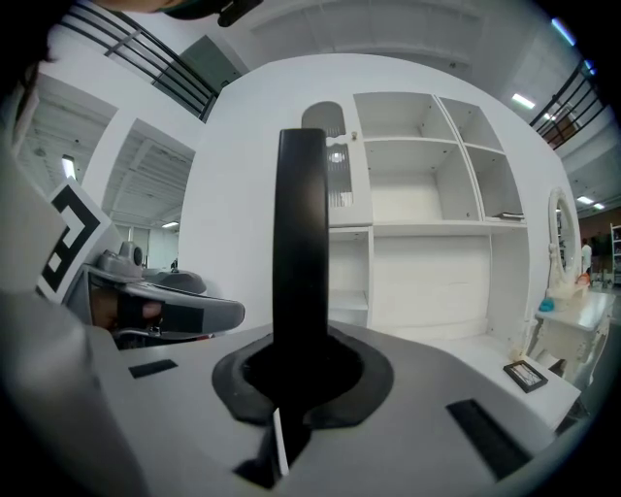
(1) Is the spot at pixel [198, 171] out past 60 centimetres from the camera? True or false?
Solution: True
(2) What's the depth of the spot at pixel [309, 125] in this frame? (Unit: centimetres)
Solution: Seen from the camera, the spot at pixel [309, 125] lies at a depth of 51.9 centimetres.
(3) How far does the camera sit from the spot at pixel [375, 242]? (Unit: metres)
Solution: Looking through the camera, the spot at pixel [375, 242] is about 0.666 metres away.
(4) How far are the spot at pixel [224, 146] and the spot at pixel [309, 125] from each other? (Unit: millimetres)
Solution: The distance of the spot at pixel [224, 146] from the spot at pixel [309, 125] is about 1088 millimetres.
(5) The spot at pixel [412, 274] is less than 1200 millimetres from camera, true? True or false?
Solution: True
